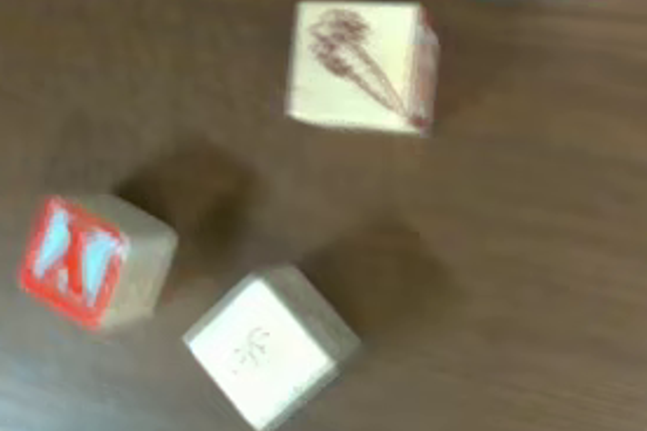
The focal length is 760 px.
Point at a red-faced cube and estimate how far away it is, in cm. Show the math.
Pixel: (94, 265)
Endpoints: (31, 234), (160, 286)
Size in pixels = √((160 - 31)² + (286 - 234)²) = 139 px
True size ≈ 4.2 cm
Depth = focal length × true size / size in pixels = 760 × 4.2 / 139 = 23.0 cm
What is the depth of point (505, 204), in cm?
20.5
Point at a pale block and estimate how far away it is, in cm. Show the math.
Pixel: (366, 40)
Endpoints: (358, 127), (368, 3)
Size in pixels = √((368 - 358)² + (127 - 3)²) = 124 px
True size ≈ 3.0 cm
Depth = focal length × true size / size in pixels = 760 × 3.0 / 124 = 18.4 cm
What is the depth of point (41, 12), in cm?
25.6
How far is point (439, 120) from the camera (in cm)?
21.1
